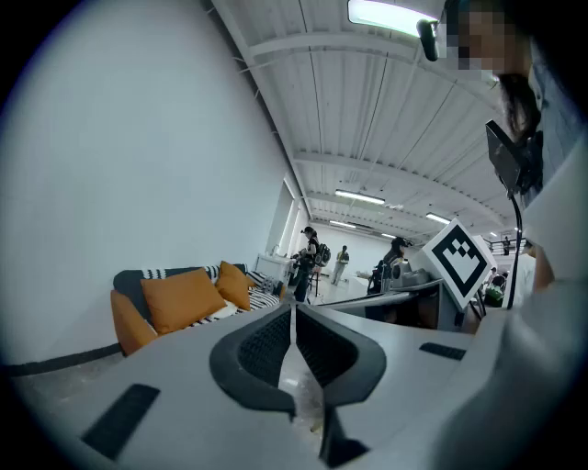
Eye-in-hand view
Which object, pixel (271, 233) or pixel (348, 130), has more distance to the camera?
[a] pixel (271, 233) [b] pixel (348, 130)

[a] pixel (271, 233)

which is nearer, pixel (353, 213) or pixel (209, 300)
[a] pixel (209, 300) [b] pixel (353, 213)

[a] pixel (209, 300)

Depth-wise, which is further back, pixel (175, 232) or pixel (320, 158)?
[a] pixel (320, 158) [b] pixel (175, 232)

[a] pixel (320, 158)

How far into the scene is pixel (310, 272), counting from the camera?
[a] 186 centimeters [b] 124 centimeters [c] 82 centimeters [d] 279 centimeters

[d] 279 centimeters

